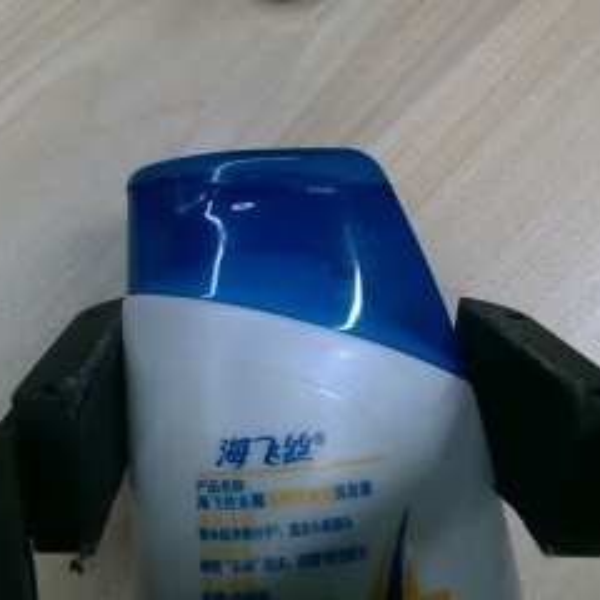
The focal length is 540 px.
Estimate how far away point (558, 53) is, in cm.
11.6
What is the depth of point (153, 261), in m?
0.072
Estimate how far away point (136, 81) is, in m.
0.116
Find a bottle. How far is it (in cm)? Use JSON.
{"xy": [313, 493], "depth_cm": 6.9}
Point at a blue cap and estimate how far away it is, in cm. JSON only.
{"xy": [271, 231], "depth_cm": 6.9}
